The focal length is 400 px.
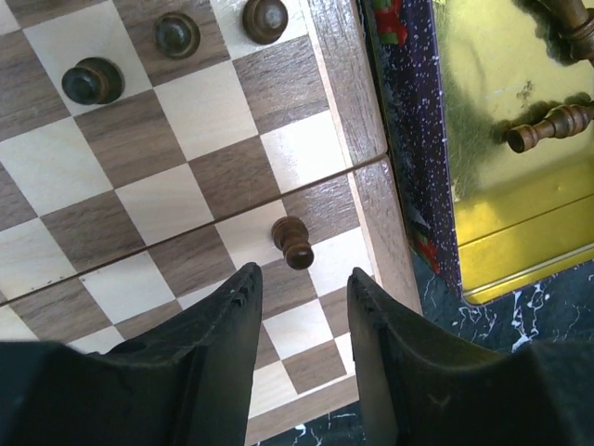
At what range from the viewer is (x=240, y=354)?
0.331ft

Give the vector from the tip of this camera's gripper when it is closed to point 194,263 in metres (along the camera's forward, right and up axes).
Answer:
(0.031, -0.048, 0.001)

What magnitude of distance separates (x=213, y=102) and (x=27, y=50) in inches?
2.45

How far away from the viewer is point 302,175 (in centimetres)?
17.4

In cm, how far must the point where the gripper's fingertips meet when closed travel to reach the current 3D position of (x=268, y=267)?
4.3

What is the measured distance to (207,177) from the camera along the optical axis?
0.543ft

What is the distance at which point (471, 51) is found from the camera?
7.38 inches

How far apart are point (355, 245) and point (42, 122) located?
0.14 m

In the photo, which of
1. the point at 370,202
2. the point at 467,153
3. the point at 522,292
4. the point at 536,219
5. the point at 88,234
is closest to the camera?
the point at 88,234

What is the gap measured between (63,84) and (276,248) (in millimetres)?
103

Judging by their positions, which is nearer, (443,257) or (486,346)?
(443,257)

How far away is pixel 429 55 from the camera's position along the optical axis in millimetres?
136

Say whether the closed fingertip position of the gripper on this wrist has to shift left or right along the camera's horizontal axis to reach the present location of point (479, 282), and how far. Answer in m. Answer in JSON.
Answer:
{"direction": "right", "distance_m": 0.090}

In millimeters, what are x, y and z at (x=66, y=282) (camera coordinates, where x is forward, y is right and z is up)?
(171, -97, -25)

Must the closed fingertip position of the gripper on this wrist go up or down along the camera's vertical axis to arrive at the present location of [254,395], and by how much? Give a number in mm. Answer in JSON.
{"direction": "down", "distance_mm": 76}

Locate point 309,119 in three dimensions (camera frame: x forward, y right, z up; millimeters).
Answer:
(164, 5, 42)

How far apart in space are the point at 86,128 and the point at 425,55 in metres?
0.12

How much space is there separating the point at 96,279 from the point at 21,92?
0.254 feet

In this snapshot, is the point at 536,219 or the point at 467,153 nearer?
the point at 467,153

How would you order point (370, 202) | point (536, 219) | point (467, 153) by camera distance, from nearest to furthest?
point (370, 202) < point (467, 153) < point (536, 219)

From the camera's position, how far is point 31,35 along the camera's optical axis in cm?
13.5

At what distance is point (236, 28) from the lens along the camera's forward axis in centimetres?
14.6

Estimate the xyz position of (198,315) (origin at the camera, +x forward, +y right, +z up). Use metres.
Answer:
(0.095, -0.023, -0.022)

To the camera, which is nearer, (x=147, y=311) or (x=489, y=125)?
(x=147, y=311)

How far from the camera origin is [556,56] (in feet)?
0.65

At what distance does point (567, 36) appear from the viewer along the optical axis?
18.5 cm

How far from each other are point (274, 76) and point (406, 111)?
5.8 cm
